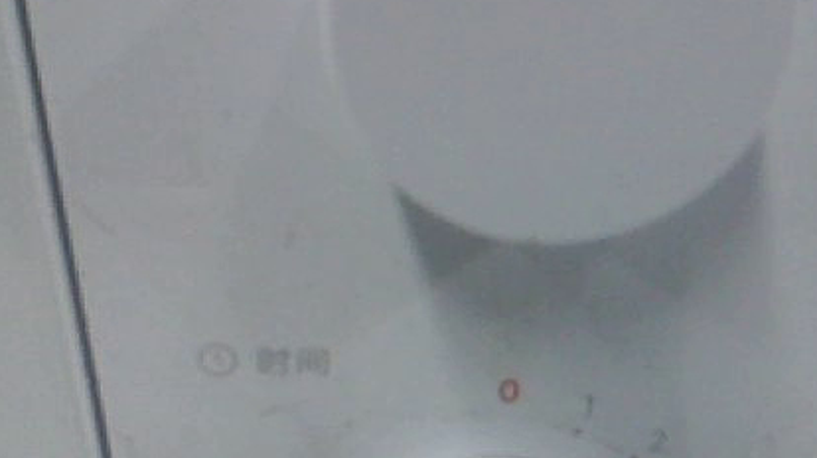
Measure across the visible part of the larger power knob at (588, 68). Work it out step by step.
Real span ≈ 3.4 cm
Opposite edges: (334, 68), (782, 68)
Span in the image = 782 - 334 = 448 px
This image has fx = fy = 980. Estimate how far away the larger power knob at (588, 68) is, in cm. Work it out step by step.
Distance = focal length · real span / span in the image = 980 · 3.4 / 448 = 7.4 cm
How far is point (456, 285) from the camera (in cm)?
10.1
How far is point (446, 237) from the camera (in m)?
0.097
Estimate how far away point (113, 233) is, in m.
0.095
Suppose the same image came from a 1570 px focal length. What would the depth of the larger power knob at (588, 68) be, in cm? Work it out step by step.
Distance = focal length · real span / span in the image = 1570 · 3.4 / 448 = 11.9 cm
